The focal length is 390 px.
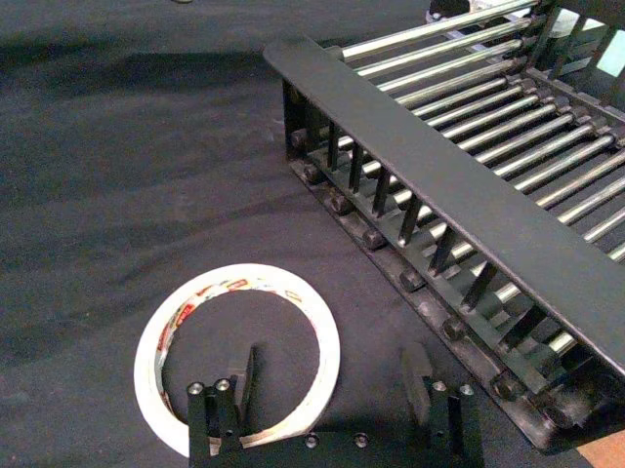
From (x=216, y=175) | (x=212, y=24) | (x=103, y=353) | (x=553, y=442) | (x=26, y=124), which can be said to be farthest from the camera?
(x=212, y=24)

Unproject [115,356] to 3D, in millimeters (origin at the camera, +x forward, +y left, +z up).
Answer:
(181, 94, -55)

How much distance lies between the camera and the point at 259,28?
42.6cm

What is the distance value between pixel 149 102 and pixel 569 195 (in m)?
0.328

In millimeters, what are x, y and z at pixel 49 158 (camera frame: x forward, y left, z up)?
(277, 193, 59)

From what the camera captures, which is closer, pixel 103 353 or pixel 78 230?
pixel 103 353

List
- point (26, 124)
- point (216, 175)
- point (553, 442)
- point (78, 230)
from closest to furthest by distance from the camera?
point (553, 442) < point (78, 230) < point (216, 175) < point (26, 124)

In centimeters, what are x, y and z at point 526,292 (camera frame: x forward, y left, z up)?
(10.6, -5.9, -1.5)

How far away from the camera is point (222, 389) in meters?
0.151

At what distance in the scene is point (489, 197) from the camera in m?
0.128

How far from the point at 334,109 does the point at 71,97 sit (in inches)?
11.27

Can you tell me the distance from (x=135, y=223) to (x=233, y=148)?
9.1cm

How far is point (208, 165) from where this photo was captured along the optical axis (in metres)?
0.272

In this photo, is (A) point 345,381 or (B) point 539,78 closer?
(A) point 345,381

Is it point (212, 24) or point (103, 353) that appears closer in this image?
point (103, 353)

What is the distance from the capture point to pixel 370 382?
6.85 inches

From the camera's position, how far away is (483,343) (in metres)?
0.172

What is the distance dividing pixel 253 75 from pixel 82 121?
151 millimetres

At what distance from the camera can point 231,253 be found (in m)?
0.221

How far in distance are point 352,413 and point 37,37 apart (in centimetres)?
49.6

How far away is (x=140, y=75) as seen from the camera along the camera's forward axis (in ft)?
1.169

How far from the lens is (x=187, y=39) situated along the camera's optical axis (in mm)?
407

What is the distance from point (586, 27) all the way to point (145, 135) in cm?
36.0
